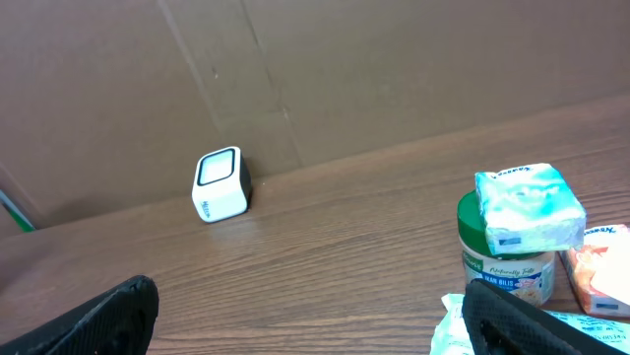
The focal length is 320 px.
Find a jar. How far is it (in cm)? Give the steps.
Pixel: (502, 261)
Edges: (457, 227), (549, 298)
Size in the image = √((549 − 457)² + (298 − 227)²) = 116 px
Actual size ≈ 8.6 cm
Distance from the camera = focal length × actual size / size in the image = 320 × 8.6 / 116 = 23.7 cm
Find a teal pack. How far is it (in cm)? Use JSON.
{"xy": [527, 207], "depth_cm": 20.0}
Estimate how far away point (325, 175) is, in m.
0.589
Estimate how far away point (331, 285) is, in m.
0.345
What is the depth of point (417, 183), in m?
0.464
